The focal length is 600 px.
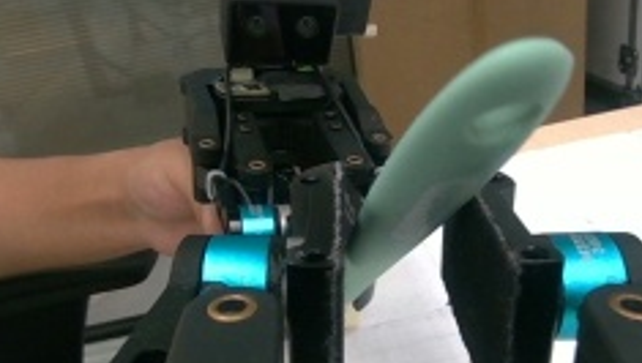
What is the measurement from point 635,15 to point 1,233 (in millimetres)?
2148

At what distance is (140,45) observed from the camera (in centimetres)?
241.8

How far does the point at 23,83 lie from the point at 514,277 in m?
2.651

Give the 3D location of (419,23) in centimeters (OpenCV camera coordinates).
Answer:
(30.2, -48.5, 181.7)

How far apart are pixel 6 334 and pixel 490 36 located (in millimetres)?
1702

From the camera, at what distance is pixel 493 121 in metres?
0.078

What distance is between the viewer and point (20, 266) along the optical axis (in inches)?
14.75

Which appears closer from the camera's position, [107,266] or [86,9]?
[107,266]

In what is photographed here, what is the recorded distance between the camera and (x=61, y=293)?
0.417 meters

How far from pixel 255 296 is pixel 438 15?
1.852 m

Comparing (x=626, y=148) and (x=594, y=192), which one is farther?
(x=626, y=148)

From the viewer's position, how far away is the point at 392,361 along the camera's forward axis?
13.55 inches

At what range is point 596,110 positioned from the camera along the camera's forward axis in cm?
219.1

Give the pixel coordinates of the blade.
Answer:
(441, 173)

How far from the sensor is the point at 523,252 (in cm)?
7.9

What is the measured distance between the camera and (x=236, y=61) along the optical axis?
0.776 feet

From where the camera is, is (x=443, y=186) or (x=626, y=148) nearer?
(x=443, y=186)

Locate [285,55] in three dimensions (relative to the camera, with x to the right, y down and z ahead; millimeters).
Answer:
(-14, -50, 238)
